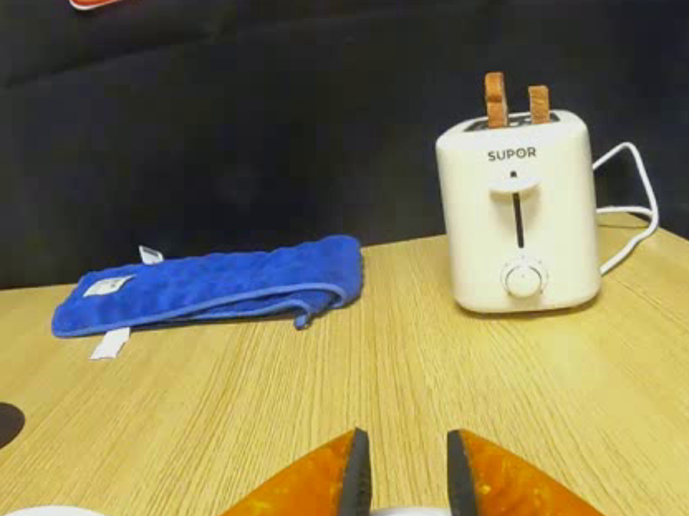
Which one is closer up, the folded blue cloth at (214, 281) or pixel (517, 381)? pixel (517, 381)
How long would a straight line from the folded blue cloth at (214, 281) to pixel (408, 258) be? 24.0 cm
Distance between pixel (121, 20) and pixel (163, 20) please 6.1 cm
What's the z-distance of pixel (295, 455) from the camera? 31.4 cm
